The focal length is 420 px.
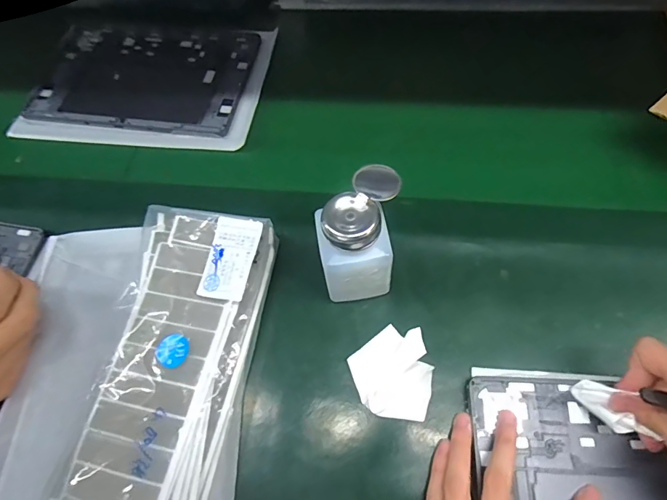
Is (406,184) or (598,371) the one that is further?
(406,184)

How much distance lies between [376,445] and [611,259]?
254 millimetres

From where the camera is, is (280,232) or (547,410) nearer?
(547,410)

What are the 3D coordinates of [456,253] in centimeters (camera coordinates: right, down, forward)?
(11.0, 0.3, 37.4)

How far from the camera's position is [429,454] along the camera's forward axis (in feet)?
1.010

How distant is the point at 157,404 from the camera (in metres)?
0.308

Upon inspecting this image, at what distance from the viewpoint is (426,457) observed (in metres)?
0.308

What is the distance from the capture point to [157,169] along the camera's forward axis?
1.458 feet

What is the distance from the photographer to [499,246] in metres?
0.375

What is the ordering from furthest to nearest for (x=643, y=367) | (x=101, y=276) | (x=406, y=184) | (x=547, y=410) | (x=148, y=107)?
1. (x=148, y=107)
2. (x=406, y=184)
3. (x=101, y=276)
4. (x=547, y=410)
5. (x=643, y=367)

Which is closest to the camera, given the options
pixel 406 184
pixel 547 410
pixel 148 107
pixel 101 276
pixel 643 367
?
pixel 643 367

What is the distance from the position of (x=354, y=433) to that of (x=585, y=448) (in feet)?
0.549

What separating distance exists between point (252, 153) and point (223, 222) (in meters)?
0.115

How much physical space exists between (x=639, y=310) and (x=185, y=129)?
470 millimetres

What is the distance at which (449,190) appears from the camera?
423mm

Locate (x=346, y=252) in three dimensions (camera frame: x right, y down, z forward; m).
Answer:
(0.009, 0.002, 0.296)

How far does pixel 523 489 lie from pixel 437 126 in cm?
34.7

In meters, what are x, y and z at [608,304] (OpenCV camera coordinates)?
(0.230, 0.046, 0.351)

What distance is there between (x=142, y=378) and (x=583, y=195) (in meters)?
0.422

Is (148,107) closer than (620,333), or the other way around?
(620,333)

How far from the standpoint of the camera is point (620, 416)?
0.292 meters

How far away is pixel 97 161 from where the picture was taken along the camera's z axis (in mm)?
452

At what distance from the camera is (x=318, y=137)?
446 mm
